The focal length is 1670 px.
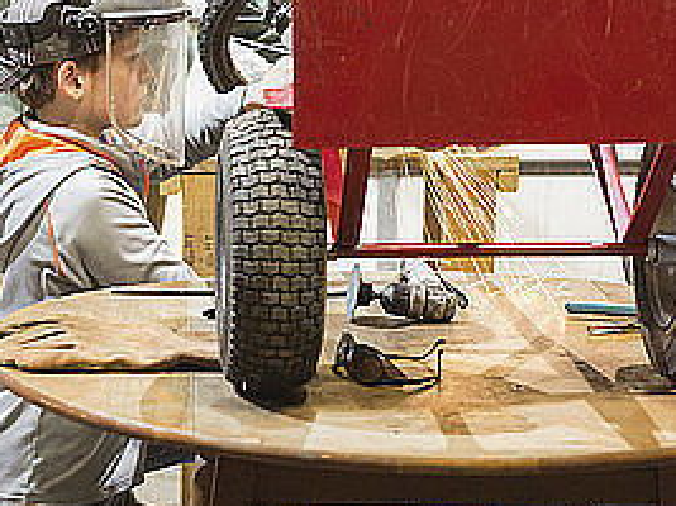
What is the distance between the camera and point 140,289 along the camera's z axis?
2.36 metres

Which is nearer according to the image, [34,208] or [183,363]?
[183,363]

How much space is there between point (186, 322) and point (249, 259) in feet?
1.51

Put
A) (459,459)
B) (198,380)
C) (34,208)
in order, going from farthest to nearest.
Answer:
(34,208) → (198,380) → (459,459)

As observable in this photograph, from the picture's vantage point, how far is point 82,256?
252cm

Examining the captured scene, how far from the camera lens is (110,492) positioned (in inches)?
101

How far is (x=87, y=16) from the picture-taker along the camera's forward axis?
2.58 m

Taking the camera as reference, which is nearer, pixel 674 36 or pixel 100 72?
pixel 674 36

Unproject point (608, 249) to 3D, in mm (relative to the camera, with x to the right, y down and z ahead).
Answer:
(309, -4, 1953)

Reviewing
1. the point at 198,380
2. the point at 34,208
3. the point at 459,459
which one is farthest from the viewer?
the point at 34,208

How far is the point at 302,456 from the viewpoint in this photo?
158 centimetres

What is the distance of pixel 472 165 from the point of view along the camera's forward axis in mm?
3342

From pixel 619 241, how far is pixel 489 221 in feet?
4.86

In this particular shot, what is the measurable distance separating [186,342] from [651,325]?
543 millimetres

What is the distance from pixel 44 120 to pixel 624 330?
1032 mm

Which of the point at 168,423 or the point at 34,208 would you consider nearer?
the point at 168,423

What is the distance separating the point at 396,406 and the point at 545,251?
11.1 inches

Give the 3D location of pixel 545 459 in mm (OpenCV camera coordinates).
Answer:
(194, 193, 1580)

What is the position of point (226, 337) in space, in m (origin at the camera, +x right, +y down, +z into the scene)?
(-0.12, 0.09, 1.77)

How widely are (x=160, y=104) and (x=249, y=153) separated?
35.1 inches

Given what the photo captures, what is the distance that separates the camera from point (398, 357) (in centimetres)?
203

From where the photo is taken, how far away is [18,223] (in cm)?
255

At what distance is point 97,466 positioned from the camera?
8.33 feet
